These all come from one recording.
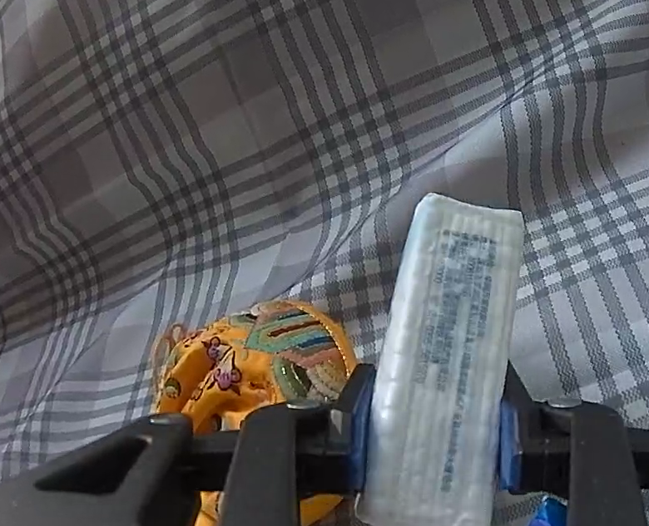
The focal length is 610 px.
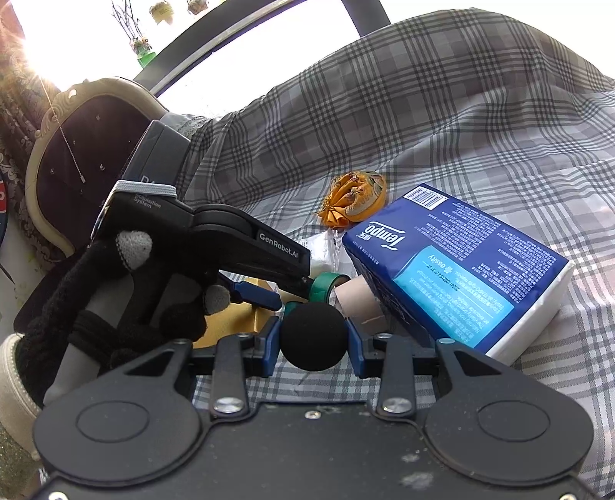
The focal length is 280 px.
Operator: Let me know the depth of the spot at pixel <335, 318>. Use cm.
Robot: roughly 11.5 centimetres
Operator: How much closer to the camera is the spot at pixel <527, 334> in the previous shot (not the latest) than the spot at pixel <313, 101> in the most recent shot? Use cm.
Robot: 25.4 centimetres
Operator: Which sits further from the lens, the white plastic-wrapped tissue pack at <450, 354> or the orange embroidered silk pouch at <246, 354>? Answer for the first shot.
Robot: the orange embroidered silk pouch
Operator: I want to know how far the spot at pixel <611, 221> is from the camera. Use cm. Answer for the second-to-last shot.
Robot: roughly 21.4 centimetres
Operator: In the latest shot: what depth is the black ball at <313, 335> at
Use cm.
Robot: roughly 11.2 centimetres
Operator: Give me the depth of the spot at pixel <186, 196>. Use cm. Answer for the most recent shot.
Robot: roughly 57.0 centimetres
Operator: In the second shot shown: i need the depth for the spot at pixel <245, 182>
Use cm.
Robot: roughly 56.7 centimetres
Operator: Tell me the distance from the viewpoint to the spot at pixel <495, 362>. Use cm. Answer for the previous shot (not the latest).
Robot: roughly 11.2 centimetres
